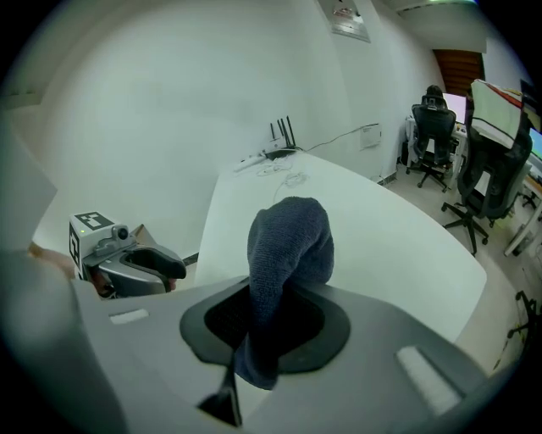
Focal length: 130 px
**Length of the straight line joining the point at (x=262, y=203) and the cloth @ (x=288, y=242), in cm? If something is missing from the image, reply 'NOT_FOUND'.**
Estimated: 37.6cm.

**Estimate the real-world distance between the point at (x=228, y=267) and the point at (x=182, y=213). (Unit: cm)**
It's about 102.6cm.

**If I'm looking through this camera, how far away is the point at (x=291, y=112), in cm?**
Its depth is about 82.7cm.

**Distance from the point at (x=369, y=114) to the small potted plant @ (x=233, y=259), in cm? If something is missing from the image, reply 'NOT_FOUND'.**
NOT_FOUND

